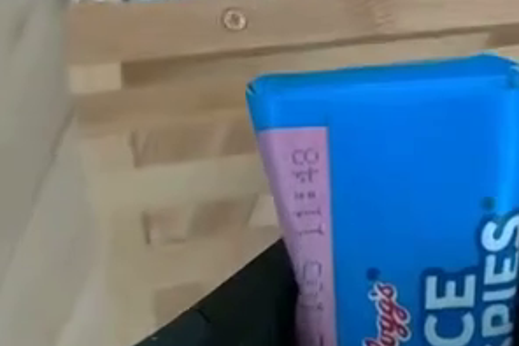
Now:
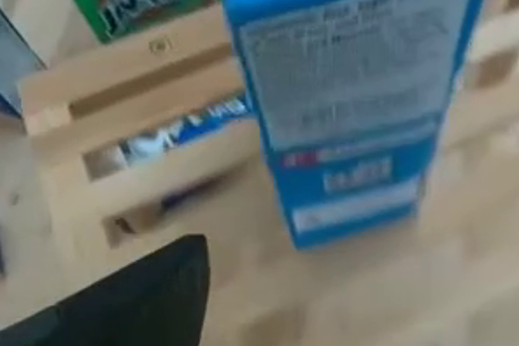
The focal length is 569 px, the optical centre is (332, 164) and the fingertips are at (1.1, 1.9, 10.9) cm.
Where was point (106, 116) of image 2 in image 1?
[160, 93]
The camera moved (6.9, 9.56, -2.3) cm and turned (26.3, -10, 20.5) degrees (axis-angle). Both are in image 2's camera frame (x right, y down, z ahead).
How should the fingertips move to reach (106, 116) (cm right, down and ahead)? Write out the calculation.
In image 1: (160, 93)
Lens distortion: small
Corrected for the turn = (160, 93) rotated by (-26.3, 10, -20.5) degrees = (289, 406)
Parallax in y = 406 − 116 = 290 px
Pixels from centre = 406 − 164 = 242 px
Depth = (focal length × move down − pixels from centre × move ahead) ÷ parallax = (569 × 9.56 − 242 × (-2.3)) ÷ 290 = (5439.64 − (-556.6)) ÷ 290 = 5996.24 ÷ 290 = 20.7 cm
Right of the camera = (x − centre x) × depth ÷ focal length = (106 − 332) × 20.7 ÷ 569 = -8.2 cm
Down from the camera = (y − centre y) × depth ÷ focal length = (116 − 164) × 20.7 ÷ 569 = -1.7 cm
Offset = (right, down, depth) − fingertips = (-8.2, -1.7, 20.7) − (1.1, 1.9, 10.9) = (-9.3, -3.6, 9.8) cm
Would closing now pinch that exact spot? no
